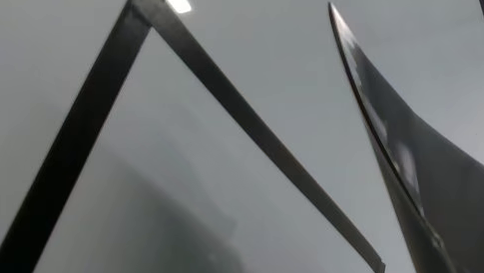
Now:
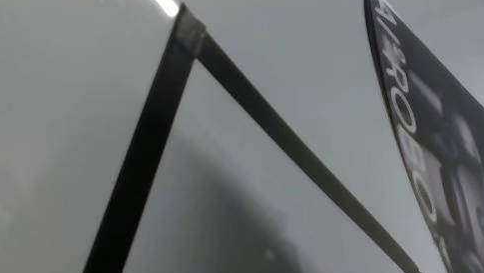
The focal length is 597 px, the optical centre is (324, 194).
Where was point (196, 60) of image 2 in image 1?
[152, 29]
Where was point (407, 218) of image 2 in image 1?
[375, 211]
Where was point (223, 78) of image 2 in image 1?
[180, 50]
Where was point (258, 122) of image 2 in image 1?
[217, 97]
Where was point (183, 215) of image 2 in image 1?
[126, 178]
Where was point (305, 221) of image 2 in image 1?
[261, 200]
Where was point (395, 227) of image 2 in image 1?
[361, 218]
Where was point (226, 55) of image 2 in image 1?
[185, 28]
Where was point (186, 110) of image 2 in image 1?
[138, 76]
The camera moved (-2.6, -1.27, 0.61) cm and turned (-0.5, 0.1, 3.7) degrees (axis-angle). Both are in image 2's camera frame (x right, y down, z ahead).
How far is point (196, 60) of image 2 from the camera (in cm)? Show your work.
In image 1: (152, 29)
Lens distortion: small
Without the rotation = (152, 29) rotated by (0.5, -0.1, -3.7) degrees = (140, 35)
Parallax in x = 140 - 196 = -56 px
Pixels from centre = 140 - 324 = -184 px
Depth = (focal length * move right - pixels from centre * move ahead) / parallax = (597 * (-2.6) - (-184) * 0.61) / (-56) = (-1552.2 - (-112.24)) / (-56) = -1439.96 / (-56) = 25.7 cm
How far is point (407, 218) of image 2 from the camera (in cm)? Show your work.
In image 1: (375, 211)
Lens distortion: small
Without the rotation = (375, 211) rotated by (0.5, -0.1, -3.7) degrees = (375, 202)
Parallax in x = 375 - 407 = -32 px
Pixels from centre = 375 - 324 = 51 px
Depth = (focal length * move right - pixels from centre * move ahead) / parallax = (597 * (-2.6) - 51 * 0.61) / (-32) = (-1552.2 - 31.11) / (-32) = -1583.31 / (-32) = 49.5 cm
